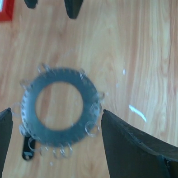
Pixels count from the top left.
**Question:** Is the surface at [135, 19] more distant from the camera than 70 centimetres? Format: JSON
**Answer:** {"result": false}

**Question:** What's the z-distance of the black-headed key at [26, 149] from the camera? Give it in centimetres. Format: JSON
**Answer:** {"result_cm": 32.2}

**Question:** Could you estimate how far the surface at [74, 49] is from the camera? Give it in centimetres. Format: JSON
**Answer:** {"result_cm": 36.5}

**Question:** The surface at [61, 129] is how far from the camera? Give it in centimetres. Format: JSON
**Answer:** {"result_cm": 32.7}

